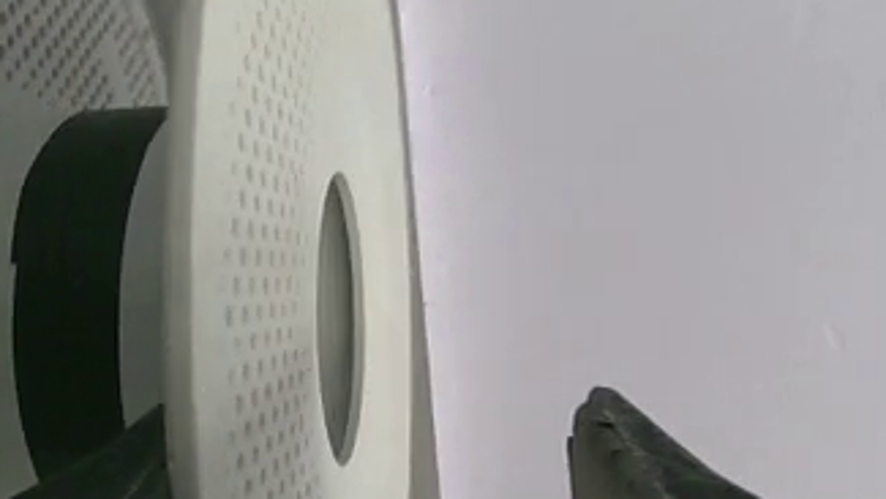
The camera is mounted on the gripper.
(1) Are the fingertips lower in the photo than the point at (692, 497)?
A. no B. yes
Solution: A
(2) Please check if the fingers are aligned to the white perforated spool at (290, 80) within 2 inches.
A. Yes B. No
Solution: A
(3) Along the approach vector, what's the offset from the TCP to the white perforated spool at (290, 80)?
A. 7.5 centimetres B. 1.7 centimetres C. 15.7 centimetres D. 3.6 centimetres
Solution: D
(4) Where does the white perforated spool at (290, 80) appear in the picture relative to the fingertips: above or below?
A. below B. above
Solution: B
